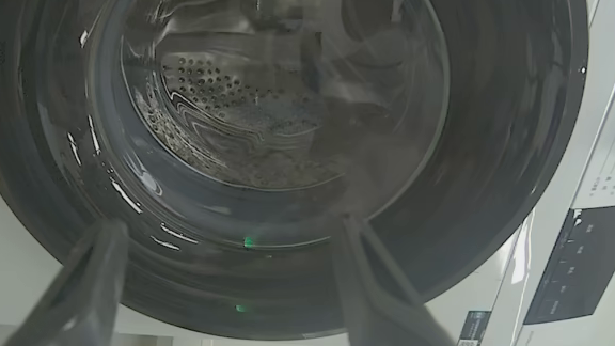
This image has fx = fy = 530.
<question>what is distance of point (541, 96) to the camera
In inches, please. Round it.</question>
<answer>The camera is 17 in from point (541, 96).</answer>
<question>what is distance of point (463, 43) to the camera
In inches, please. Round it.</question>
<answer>The camera is 17 in from point (463, 43).</answer>
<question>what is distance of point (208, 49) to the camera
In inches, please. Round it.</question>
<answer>The camera is 19 in from point (208, 49).</answer>
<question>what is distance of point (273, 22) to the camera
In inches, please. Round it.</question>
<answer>The camera is 18 in from point (273, 22).</answer>
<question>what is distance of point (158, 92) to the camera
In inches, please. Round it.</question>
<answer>The camera is 20 in from point (158, 92).</answer>
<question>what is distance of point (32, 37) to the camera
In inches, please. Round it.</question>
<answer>The camera is 16 in from point (32, 37).</answer>
